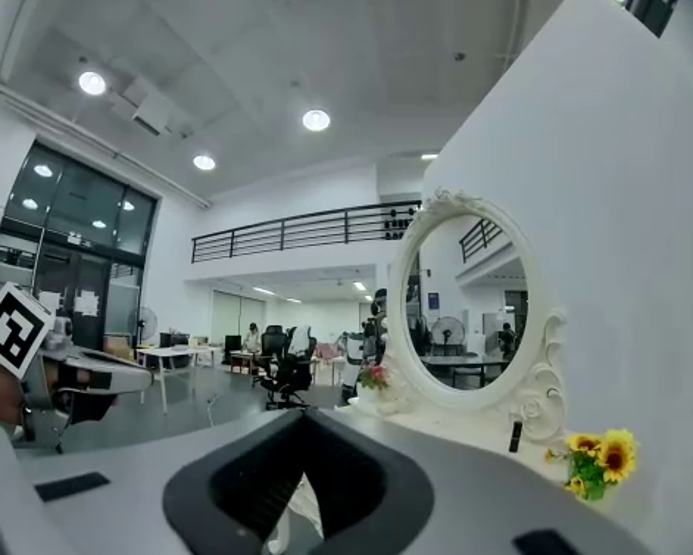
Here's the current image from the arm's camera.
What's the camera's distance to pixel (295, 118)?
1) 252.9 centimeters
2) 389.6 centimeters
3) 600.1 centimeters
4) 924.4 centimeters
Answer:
2
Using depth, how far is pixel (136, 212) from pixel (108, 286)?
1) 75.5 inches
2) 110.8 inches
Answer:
1
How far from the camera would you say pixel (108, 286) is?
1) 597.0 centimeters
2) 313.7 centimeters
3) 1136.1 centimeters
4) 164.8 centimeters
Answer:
2
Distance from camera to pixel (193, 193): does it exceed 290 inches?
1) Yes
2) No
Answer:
2
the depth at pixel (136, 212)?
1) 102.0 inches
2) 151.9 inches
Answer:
2
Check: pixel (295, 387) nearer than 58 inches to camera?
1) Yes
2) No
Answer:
2
